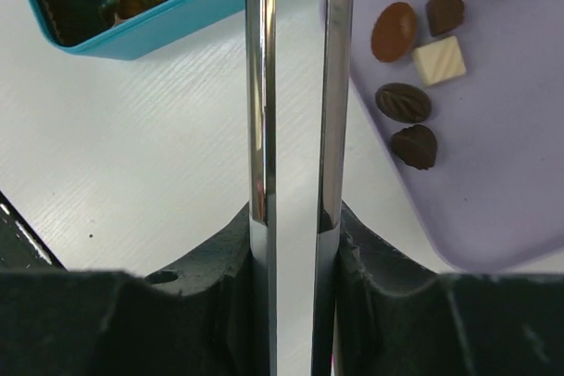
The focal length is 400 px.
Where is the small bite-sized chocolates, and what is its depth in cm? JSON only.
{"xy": [438, 60], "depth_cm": 23.8}
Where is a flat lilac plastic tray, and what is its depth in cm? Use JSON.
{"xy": [556, 135], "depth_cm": 24.5}
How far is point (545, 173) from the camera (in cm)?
25.0
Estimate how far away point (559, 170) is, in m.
0.248
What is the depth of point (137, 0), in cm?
24.9
